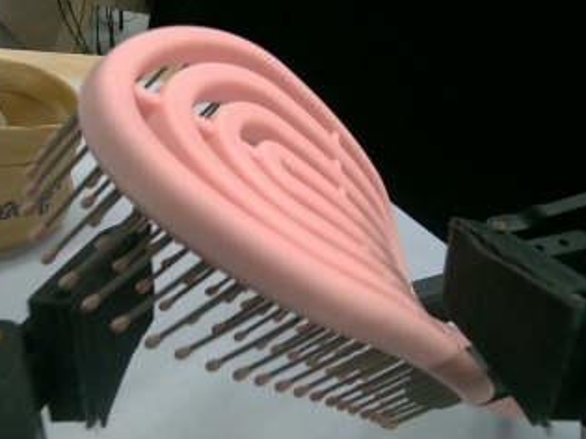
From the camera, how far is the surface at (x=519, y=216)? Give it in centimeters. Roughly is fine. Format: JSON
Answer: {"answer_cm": 18}
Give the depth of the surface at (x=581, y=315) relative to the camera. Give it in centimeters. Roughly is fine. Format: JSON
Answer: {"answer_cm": 7}
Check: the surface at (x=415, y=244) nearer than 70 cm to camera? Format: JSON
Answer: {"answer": true}
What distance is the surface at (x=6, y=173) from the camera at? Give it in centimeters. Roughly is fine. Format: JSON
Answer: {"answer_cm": 17}
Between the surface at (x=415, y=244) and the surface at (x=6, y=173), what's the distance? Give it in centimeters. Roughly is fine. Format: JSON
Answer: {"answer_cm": 37}
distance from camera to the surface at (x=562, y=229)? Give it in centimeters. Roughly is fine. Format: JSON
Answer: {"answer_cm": 18}
